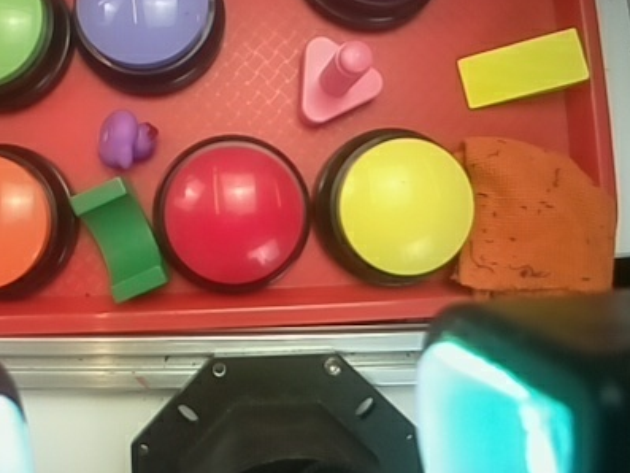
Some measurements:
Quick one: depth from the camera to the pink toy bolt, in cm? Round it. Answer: 26
